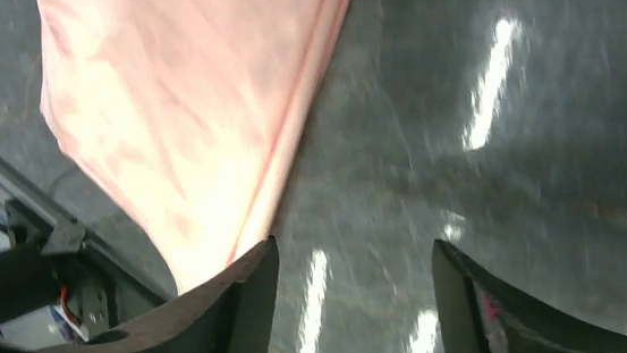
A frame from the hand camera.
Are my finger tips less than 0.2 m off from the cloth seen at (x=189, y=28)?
yes
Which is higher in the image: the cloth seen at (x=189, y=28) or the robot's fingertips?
the cloth seen at (x=189, y=28)
